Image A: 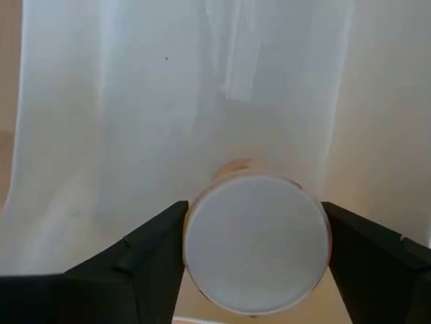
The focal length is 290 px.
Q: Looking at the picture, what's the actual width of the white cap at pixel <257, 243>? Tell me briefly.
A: My estimate is 0.043 m.
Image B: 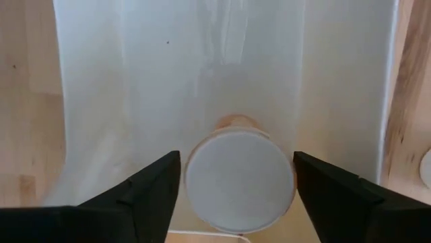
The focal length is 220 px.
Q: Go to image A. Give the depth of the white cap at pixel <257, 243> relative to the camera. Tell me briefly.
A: It's about 0.084 m away.
